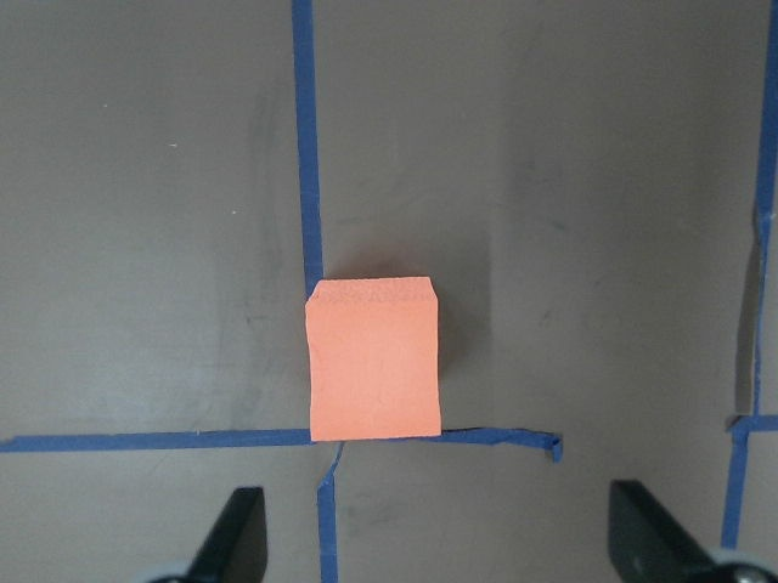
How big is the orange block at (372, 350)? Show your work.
Real size: about 7.8 cm
Opposite edges: (370, 280), (376, 437)
Size in the image = sqrt((376 - 370)^2 + (437 - 280)^2) = 157 px
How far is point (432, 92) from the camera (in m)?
0.283
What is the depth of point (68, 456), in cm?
31.8
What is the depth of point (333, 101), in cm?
28.3
